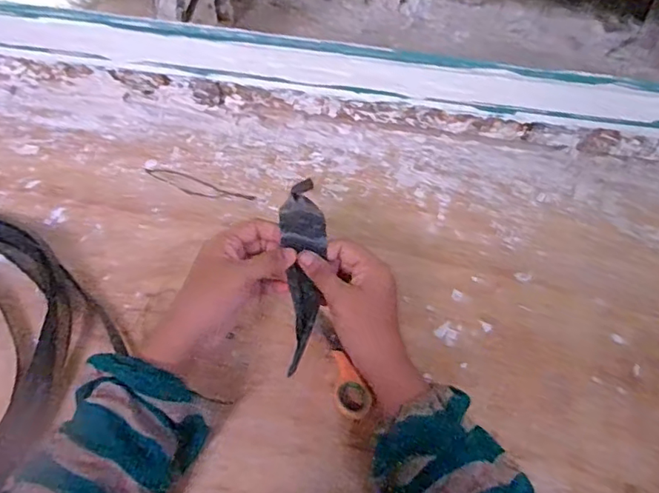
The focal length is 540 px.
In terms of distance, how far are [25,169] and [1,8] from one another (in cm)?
26.9

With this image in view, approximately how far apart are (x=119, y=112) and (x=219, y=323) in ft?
1.184

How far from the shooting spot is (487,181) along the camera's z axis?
633 mm

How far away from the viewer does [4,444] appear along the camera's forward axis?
1.405 feet

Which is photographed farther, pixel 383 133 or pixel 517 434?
pixel 383 133

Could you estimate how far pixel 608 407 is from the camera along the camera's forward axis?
49.1cm

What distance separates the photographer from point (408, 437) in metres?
0.400

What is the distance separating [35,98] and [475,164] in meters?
0.550

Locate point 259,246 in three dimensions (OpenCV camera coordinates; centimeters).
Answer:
(-6.1, 0.0, 46.4)

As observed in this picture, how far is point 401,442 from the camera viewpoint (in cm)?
40.1

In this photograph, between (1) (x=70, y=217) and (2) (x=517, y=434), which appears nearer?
(2) (x=517, y=434)

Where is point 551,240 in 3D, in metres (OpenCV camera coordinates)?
(0.248, -0.007, 0.591)

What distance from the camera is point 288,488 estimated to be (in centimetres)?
43.2

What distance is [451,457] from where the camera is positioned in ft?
1.262

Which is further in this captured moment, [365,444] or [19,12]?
[19,12]

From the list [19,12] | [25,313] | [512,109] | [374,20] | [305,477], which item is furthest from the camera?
[374,20]

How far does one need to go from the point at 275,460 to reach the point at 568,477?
0.253 metres

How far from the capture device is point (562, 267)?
1.884 feet

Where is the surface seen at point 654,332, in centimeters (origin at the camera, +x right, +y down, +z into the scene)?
(32.8, 8.7, 52.9)

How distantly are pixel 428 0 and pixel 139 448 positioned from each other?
95.29 inches

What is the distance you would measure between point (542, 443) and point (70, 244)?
1.610 ft

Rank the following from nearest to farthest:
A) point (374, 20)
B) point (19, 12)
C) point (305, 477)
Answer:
1. point (305, 477)
2. point (19, 12)
3. point (374, 20)

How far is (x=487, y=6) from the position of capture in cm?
242.8
